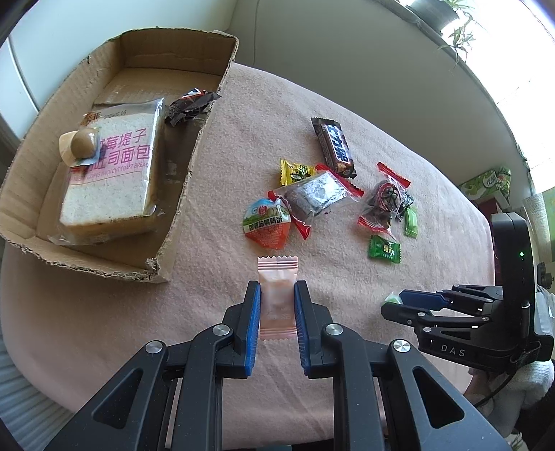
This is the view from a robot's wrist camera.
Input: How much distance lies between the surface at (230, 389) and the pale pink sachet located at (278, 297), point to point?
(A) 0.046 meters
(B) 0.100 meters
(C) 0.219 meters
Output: (B) 0.100 meters
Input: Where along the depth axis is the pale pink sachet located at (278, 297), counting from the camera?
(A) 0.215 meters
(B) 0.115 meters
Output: (B) 0.115 meters
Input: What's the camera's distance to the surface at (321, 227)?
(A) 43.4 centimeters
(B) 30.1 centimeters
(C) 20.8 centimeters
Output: (C) 20.8 centimeters
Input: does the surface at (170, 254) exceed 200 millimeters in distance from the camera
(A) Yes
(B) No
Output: (B) No
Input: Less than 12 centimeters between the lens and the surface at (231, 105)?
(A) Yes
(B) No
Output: (B) No
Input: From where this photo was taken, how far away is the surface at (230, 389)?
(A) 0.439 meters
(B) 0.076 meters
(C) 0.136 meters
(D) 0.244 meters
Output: (C) 0.136 meters
